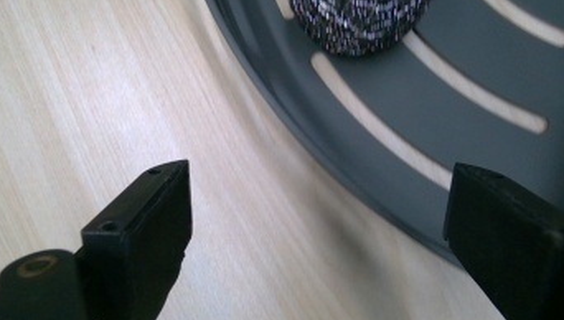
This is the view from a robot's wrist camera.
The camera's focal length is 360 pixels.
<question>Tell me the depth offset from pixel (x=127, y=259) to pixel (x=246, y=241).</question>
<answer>10.3 cm</answer>
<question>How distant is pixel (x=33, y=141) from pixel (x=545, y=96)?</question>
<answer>24.3 cm</answer>
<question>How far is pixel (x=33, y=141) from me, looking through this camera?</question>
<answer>17.8 cm</answer>
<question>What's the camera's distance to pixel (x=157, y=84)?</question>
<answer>17.4 cm</answer>
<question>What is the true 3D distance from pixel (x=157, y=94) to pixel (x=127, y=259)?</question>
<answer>12.3 cm</answer>
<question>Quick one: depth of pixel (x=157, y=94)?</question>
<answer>17.3 cm</answer>
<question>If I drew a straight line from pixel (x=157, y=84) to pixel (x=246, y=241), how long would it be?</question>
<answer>8.7 cm</answer>
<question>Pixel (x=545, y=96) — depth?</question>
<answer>15.9 cm</answer>
